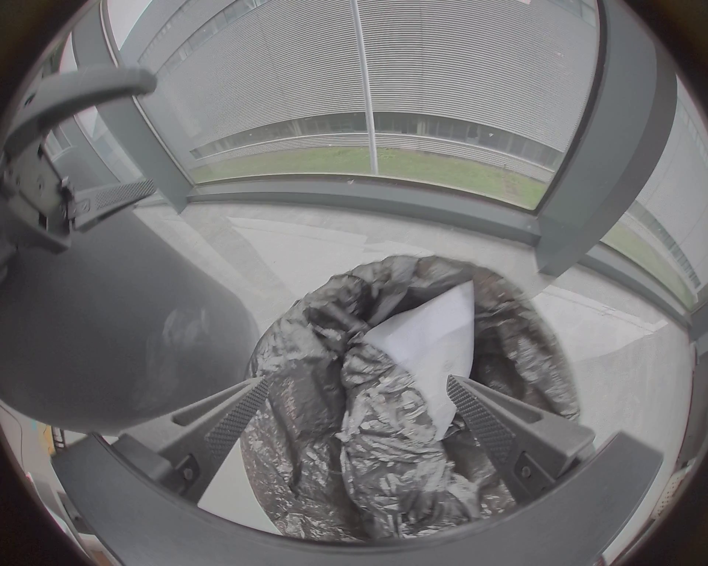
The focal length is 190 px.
Input: For this image, is the camera closer to the surface at 357,188 or not, when compared with the surface at 364,115? Write 1 for yes and 0 for no.
Output: 0
Input: Does the surface at 491,182 appear closer to the camera than the surface at 253,132 in this picture? Write 1 for yes and 0 for no.
Output: 1
Input: I want to know how far the surface at 280,276 is from the camera.
Output: It's roughly 0.436 m from the lens.
Input: quick q: the surface at 401,149 under 0.3 m from the cam? Write 1 for yes and 0 for no.
Output: 0
Input: how far away is the surface at 417,205 from the camera in this shot
Output: The camera is 0.424 m from the surface at 417,205.
Input: Q: distance between the surface at 364,115 and the surface at 253,132?
Output: Estimated: 0.354 m.
Input: how far the surface at 280,276 from the surface at 491,182
Output: They're about 0.567 m apart.
